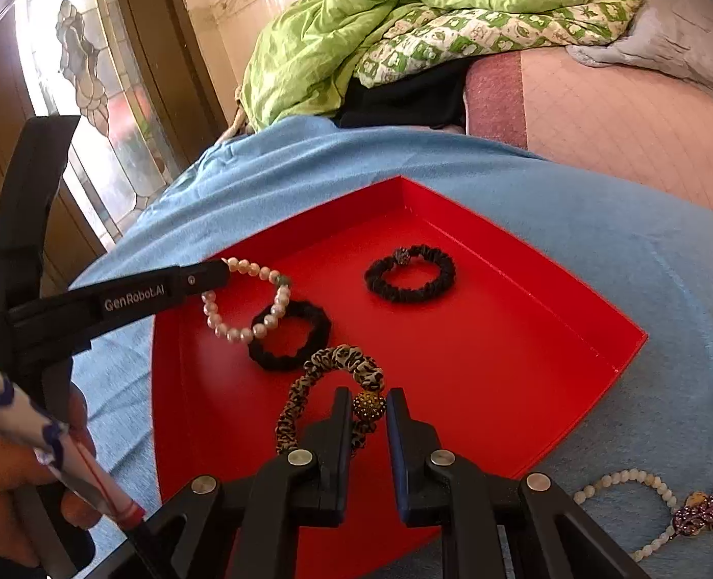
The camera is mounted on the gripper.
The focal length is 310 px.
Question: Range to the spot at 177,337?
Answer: The distance between the lens and the spot at 177,337 is 8.5 inches.

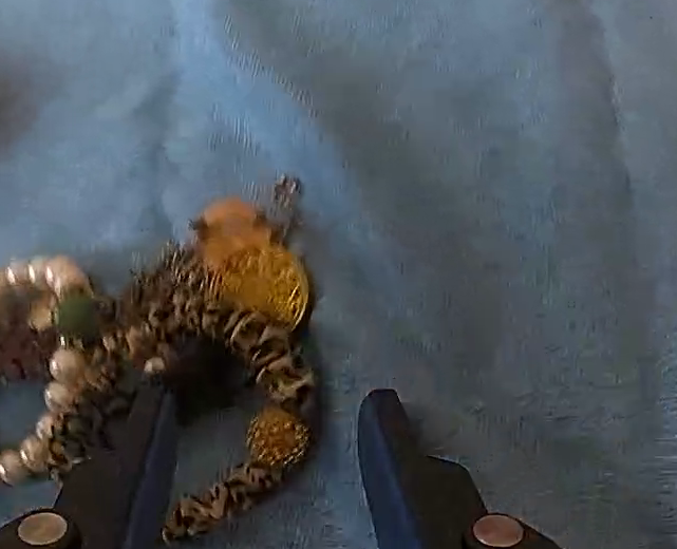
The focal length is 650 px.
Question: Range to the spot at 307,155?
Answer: The distance between the lens and the spot at 307,155 is 6.8 inches.

